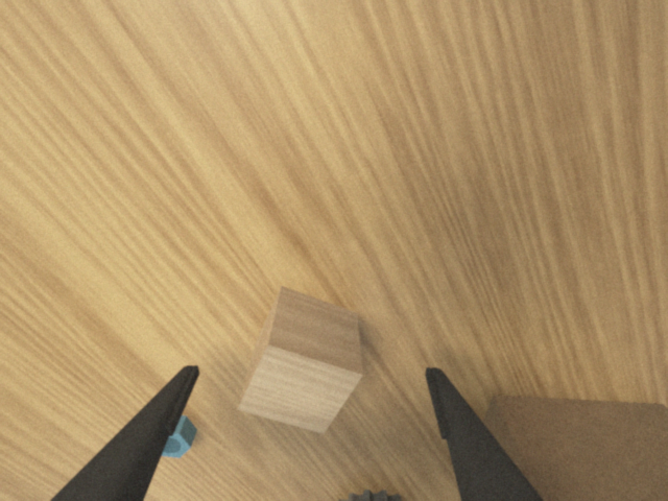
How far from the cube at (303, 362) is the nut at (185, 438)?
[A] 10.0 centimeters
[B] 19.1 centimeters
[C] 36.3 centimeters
[A] 10.0 centimeters
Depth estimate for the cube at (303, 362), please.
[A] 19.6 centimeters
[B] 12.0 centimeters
[B] 12.0 centimeters
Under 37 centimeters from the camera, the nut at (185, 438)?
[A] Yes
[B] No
[A] Yes
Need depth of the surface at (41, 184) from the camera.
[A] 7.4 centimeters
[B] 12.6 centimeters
[B] 12.6 centimeters
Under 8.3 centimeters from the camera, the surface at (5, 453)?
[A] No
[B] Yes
[A] No
